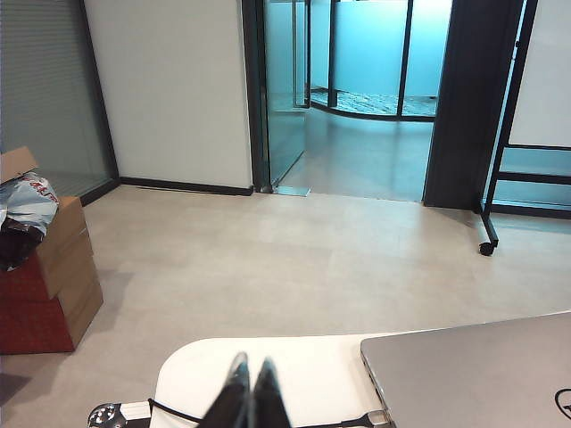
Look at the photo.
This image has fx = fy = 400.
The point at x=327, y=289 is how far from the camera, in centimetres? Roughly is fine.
168

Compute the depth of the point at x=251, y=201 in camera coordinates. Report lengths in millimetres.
2516

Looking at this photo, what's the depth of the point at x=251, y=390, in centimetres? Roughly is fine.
39

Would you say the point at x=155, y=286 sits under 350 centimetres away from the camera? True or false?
True.

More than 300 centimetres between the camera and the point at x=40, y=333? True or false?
False.

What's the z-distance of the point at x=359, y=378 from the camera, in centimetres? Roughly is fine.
40

